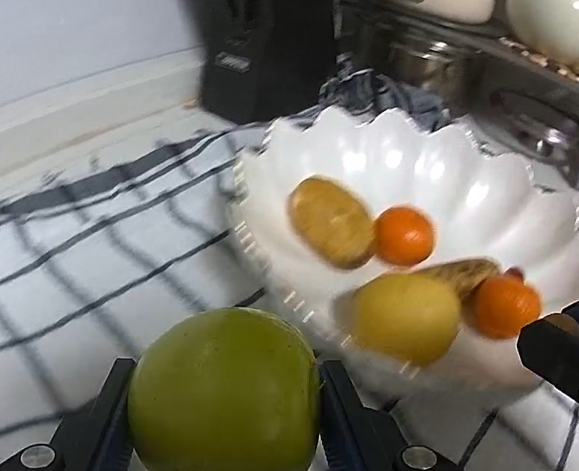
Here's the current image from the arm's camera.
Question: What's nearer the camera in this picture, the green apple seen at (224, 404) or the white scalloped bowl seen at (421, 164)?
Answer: green apple

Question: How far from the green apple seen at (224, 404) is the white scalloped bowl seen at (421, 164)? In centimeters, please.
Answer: 36.1

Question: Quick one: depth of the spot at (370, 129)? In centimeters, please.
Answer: 40.0

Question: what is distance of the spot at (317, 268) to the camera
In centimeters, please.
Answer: 32.3

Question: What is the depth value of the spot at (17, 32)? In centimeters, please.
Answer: 33.8

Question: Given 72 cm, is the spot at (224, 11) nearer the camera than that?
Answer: yes

